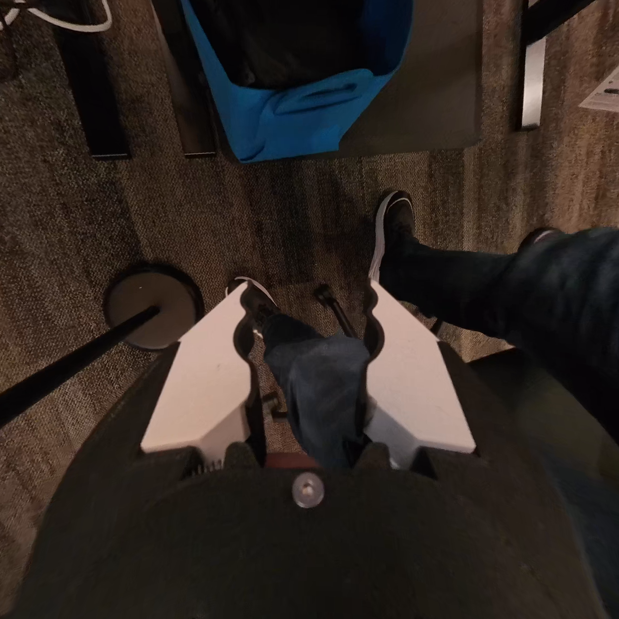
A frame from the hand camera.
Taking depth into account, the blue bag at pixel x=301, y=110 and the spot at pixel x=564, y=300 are 51 centimetres apart.
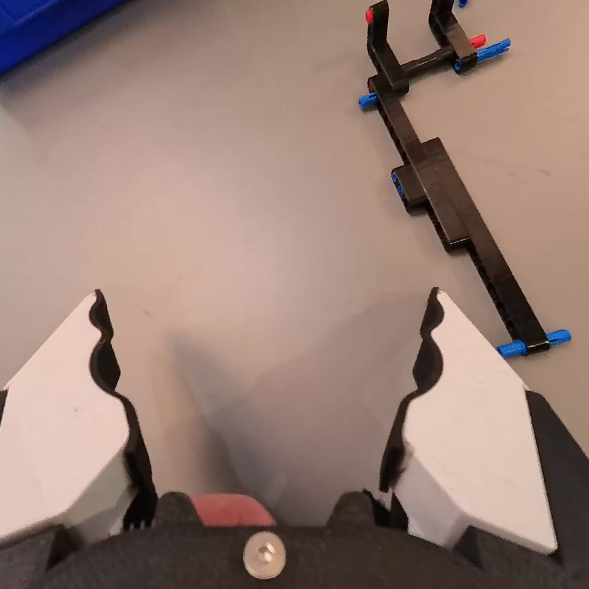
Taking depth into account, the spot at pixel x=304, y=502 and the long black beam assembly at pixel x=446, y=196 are 14 centimetres apart.
